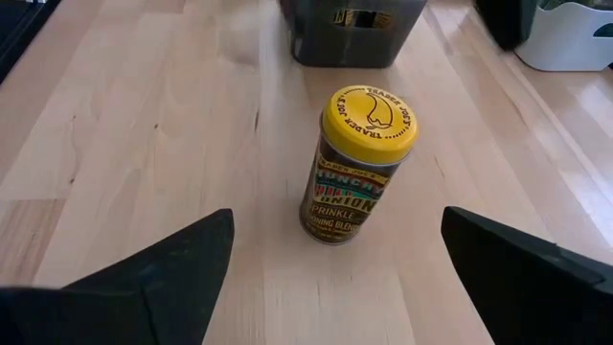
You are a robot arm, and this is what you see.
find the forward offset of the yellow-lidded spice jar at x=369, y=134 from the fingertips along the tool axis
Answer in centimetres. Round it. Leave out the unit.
4
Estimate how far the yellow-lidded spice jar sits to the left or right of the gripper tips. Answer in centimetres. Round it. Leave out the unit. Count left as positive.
-2
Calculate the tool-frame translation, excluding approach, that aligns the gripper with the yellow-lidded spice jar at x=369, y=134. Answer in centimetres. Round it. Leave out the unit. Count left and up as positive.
[-2, 2]
